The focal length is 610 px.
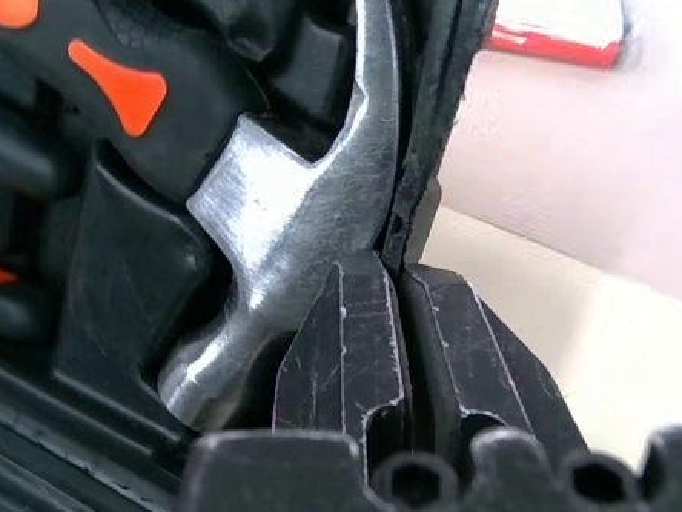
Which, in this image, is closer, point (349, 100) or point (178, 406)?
point (349, 100)

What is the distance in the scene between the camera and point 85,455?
0.461 feet

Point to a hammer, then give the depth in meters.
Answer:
[294,216], 0.105 meters

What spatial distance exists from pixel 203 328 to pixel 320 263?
33 millimetres

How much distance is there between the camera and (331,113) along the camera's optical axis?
0.105m

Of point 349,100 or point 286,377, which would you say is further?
point 349,100

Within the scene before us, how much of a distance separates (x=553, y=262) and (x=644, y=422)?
2.81 inches

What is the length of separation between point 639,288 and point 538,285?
41mm

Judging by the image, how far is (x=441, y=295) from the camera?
87 mm

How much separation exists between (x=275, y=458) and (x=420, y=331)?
33mm

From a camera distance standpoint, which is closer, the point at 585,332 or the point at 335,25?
the point at 335,25

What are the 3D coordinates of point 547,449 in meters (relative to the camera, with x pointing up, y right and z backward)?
(-0.019, 0.021, -0.060)

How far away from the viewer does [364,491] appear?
48 mm

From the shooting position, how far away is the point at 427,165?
0.340ft

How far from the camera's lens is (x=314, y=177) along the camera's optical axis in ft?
0.334

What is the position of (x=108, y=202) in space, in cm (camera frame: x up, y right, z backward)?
(1.0, -4.5, -11.8)

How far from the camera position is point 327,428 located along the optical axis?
0.201 feet

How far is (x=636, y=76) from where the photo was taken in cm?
33.6
